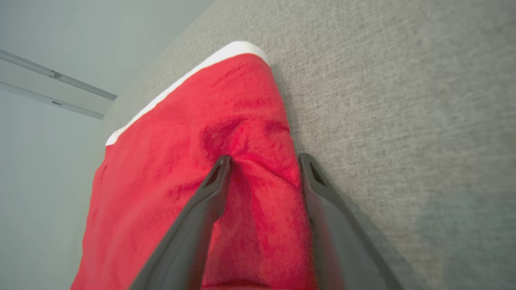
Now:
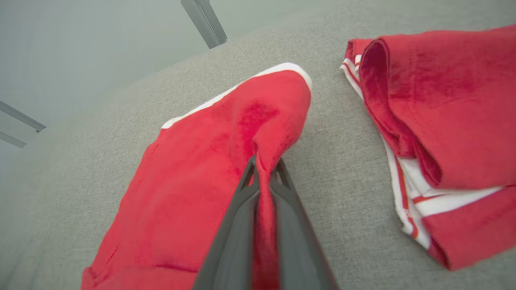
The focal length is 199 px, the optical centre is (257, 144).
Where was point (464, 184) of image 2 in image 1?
out of view
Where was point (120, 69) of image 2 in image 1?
[169, 16]
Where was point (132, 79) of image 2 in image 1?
[185, 26]
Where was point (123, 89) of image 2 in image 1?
[176, 39]
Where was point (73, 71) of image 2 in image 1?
[123, 28]
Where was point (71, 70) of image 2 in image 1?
[121, 28]
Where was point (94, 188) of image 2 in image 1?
hidden
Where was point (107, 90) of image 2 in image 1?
[162, 45]
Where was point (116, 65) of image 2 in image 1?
[164, 10]
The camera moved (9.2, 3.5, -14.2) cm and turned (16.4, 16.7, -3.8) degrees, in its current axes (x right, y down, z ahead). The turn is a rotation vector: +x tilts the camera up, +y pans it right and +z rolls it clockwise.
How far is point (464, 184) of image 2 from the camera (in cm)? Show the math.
Match in image 1: out of view, so can't triangulate
Estimated depth: about 10.1 cm
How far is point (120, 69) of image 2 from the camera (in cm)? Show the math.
Match in image 1: (169, 16)
Lens distortion: small
With the camera's turn undone = (169, 16) rotated by (-16.4, -16.7, 3.8) degrees = (115, 64)
Parallax in x = 115 - 120 = -5 px, too small to triangulate
Estimated depth: about 72.3 cm
